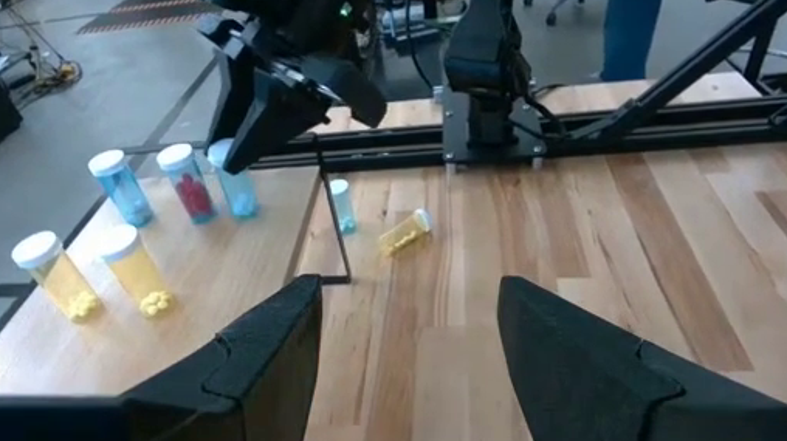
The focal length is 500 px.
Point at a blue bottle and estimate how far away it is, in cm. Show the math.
Pixel: (110, 169)
Opposite edges: (102, 152), (139, 227)
Size in pixels = sqrt((139 - 102)^2 + (227 - 152)^2) = 84 px
Real size ≈ 6.5 cm
Depth = focal length * real size / size in pixels = 500 * 6.5 / 84 = 38.7 cm
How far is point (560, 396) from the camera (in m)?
0.081
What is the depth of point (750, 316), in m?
0.416
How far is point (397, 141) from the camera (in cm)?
69.3
